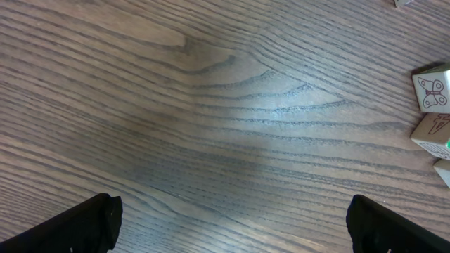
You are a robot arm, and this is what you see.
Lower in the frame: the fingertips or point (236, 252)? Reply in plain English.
Point (236, 252) is lower in the frame.
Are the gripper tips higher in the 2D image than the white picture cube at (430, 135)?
No.
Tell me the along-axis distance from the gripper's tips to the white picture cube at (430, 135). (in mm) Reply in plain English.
The white picture cube at (430, 135) lies ahead of the gripper tips, along the gripper axis, by 77 millimetres.
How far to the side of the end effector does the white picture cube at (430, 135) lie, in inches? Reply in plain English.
Seen from the wrist camera, the white picture cube at (430, 135) is offset from the fingertips by 6.0 inches to the right.
